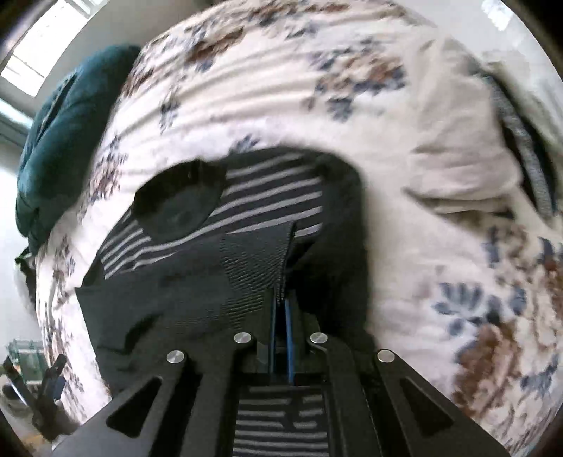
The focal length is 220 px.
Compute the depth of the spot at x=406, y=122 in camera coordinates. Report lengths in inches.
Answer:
about 6.3 inches
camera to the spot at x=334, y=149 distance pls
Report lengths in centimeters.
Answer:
about 19.5 centimeters
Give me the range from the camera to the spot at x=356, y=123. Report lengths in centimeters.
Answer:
about 18.8 centimeters
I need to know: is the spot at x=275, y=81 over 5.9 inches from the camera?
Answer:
yep
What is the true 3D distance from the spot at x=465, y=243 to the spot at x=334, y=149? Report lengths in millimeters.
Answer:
about 154 millimeters
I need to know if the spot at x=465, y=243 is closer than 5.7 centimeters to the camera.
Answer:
nope
